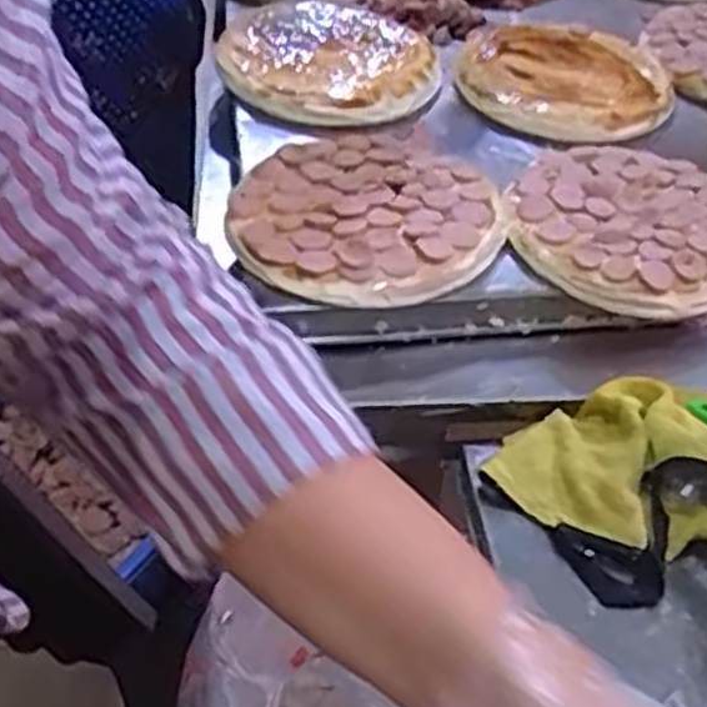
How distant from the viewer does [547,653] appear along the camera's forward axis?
11.22 inches

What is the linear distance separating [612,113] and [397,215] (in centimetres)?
25.7

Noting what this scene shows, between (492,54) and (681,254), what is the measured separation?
1.102 ft

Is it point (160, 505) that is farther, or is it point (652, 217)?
point (652, 217)

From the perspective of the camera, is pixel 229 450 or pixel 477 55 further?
pixel 477 55

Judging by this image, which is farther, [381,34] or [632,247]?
[381,34]

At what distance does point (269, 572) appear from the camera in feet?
1.081

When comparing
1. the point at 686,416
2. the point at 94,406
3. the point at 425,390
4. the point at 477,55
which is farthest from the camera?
the point at 477,55

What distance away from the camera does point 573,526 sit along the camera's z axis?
59.1 cm

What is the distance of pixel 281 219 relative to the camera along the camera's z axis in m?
0.693

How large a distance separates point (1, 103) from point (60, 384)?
137 mm

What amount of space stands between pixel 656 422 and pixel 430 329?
16.8 cm

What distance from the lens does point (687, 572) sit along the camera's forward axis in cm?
59.5

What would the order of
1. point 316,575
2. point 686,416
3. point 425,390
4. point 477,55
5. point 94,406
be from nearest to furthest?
point 316,575
point 94,406
point 686,416
point 425,390
point 477,55

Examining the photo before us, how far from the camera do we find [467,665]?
29.1 centimetres

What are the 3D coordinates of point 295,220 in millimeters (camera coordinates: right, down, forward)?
(-40, -93, 695)

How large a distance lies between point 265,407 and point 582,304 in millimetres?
396

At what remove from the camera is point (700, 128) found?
85.3 centimetres

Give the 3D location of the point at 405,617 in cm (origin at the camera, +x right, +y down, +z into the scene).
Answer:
(1.6, 8.4, 30.5)

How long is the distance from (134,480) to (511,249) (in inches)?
16.15

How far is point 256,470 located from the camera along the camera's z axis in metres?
0.332

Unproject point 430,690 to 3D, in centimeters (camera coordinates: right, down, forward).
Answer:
(2.4, 10.5, 30.0)

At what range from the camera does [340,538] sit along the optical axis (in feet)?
1.043
